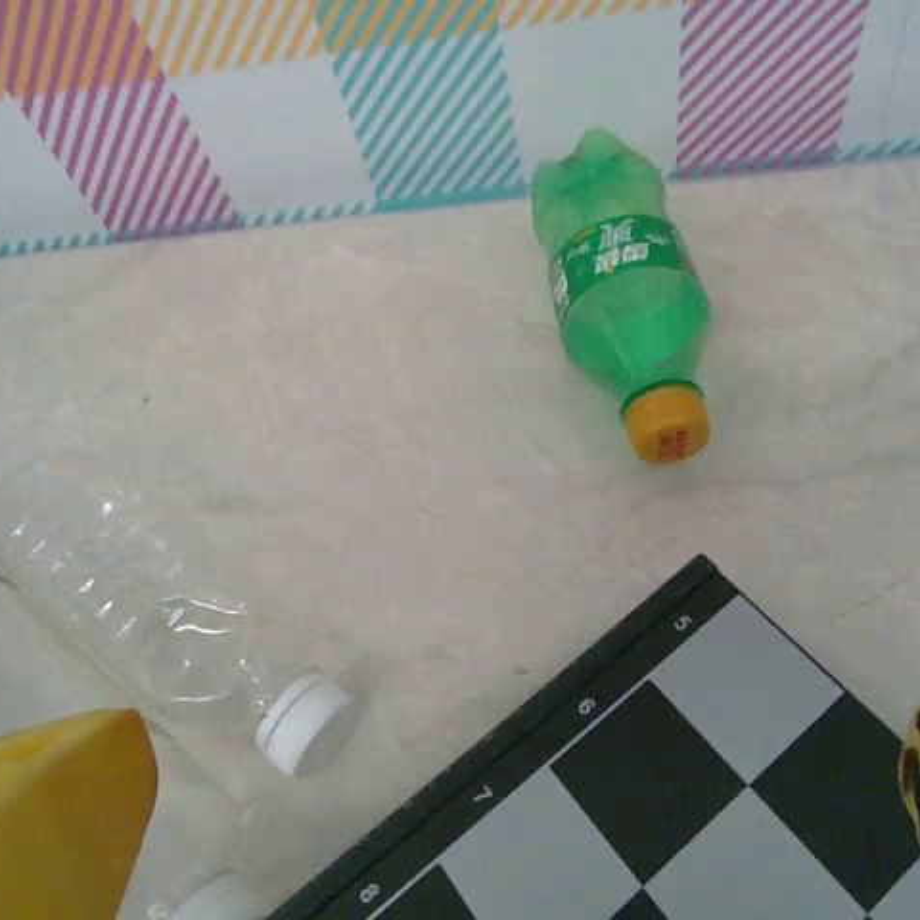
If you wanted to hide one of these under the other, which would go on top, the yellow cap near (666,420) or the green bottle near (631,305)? the green bottle
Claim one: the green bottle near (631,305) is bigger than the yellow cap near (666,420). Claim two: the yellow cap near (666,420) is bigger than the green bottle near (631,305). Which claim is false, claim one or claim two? claim two
